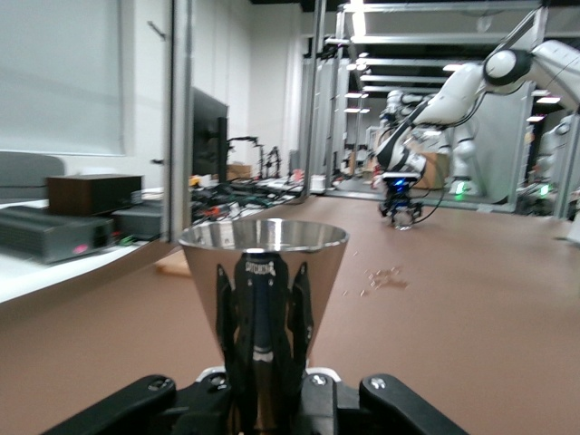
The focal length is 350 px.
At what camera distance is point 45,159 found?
193.5 cm

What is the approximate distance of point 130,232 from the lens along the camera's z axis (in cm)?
71.1

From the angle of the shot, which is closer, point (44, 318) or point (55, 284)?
point (44, 318)

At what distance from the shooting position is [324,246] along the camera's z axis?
9.4cm

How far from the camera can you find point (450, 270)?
64.4cm

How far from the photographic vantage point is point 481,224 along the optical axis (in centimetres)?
126.6

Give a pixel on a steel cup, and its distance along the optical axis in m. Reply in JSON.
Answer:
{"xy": [262, 298], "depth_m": 0.089}

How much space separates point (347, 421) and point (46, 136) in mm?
2842

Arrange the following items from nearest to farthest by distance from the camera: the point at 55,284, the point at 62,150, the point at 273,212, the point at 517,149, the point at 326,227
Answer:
the point at 326,227, the point at 55,284, the point at 273,212, the point at 517,149, the point at 62,150

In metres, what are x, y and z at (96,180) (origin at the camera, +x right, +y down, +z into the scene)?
(-0.377, -0.078, 0.669)

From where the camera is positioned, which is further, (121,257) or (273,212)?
(273,212)

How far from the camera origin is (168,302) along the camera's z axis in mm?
424

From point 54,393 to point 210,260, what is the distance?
0.25 meters

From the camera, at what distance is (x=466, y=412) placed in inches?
10.41

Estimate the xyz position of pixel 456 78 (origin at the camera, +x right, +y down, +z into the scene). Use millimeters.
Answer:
(483, -423, 1031)

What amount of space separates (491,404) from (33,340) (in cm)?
40.3

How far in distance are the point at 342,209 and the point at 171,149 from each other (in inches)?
33.85

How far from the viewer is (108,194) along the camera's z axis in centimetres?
70.5
